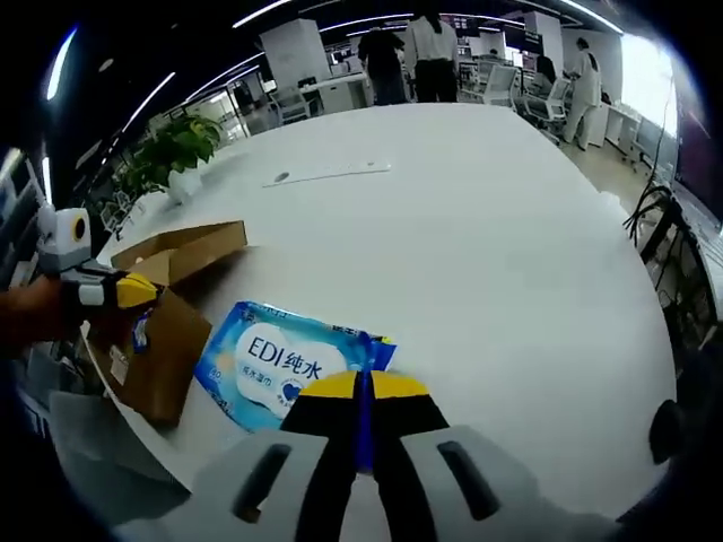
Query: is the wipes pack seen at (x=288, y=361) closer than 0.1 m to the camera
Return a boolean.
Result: False
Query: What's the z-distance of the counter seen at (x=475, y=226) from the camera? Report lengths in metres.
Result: 0.286 m
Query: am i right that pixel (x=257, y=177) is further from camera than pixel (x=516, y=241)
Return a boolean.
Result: True
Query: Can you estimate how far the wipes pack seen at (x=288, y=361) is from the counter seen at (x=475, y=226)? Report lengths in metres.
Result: 0.270 m
